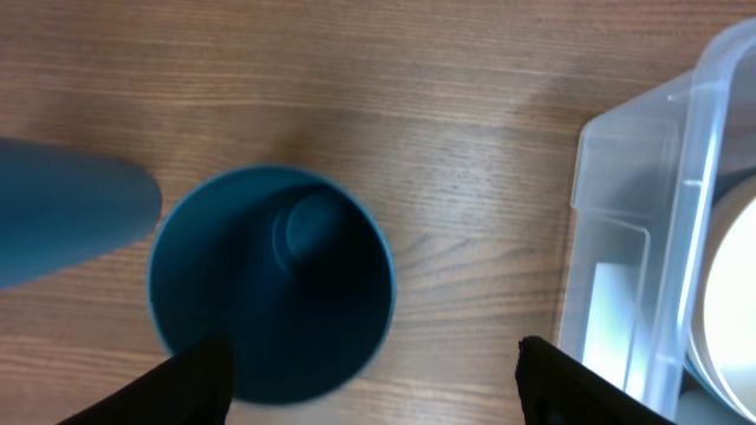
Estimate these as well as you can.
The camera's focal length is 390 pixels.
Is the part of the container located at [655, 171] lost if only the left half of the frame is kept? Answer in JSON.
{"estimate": "yes"}
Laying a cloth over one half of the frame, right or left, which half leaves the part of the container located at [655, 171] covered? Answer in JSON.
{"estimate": "right"}
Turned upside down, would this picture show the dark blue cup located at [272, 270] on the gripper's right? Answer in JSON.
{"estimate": "yes"}
